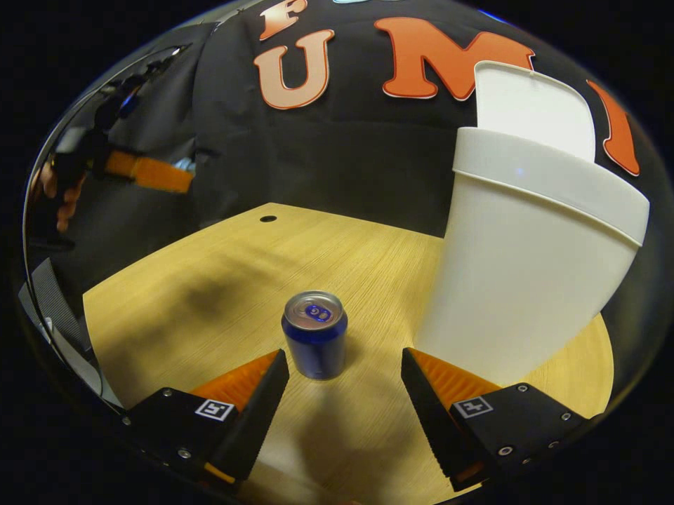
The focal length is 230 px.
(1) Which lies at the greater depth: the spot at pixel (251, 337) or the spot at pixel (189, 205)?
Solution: The spot at pixel (189, 205).
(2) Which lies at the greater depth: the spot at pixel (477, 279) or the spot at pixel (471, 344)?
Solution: The spot at pixel (471, 344).
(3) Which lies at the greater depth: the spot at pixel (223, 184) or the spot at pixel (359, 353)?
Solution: The spot at pixel (223, 184).
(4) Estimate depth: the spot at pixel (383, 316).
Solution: 306 mm.
